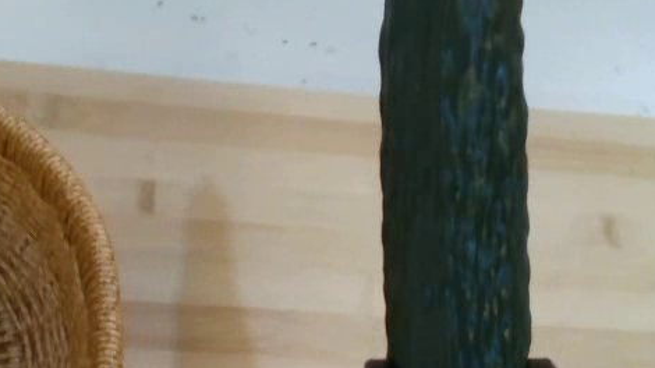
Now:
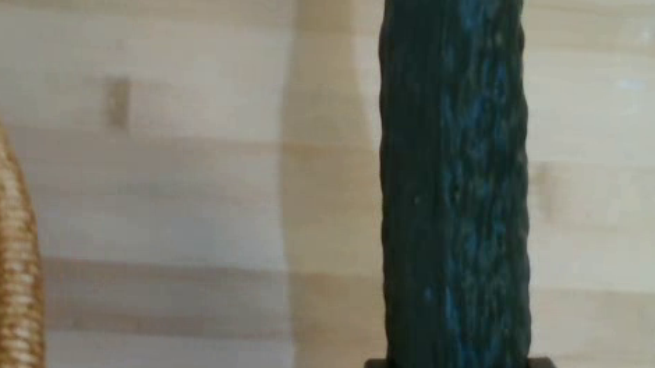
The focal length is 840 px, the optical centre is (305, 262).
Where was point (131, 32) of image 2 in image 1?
[156, 149]
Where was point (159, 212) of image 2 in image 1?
[178, 268]
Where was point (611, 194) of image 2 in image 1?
hidden
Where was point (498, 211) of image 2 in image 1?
moved
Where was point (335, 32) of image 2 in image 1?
[298, 150]
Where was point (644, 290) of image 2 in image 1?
hidden
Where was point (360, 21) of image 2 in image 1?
[315, 142]
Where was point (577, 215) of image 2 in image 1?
hidden
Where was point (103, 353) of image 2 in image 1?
[140, 362]
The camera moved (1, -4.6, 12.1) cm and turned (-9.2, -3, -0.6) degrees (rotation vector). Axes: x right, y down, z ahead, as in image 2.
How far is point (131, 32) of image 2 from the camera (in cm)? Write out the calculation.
In image 1: (156, 149)
Lens distortion: small
Corrected for the turn = (156, 149) rotated by (9.2, 3, 0.6) degrees = (199, 7)
Parallax in x = 199 - 131 = 68 px
Pixels from centre = 199 - 305 = -106 px
Depth = (focal length * move right - pixels from centre * move ahead) / parallax = (840 * 1 - (-106) * 12.1) / 68 = (840 - (-1282.6)) / 68 = 2122.6 / 68 = 31.2 cm
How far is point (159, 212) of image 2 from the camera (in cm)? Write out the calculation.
In image 1: (178, 268)
Lens distortion: small
Corrected for the turn = (178, 268) rotated by (9.2, 3, 0.6) degrees = (222, 131)
Parallax in y = 131 - 212 = -81 px
Pixels from centre = 131 - 262 = -131 px
Depth = (focal length * move down - pixels from centre * move ahead) / parallax = (840 * (-4.6) - (-131) * 12.1) / (-81) = (-3864 - (-1585.1)) / (-81) = -2278.9 / (-81) = 28.1 cm
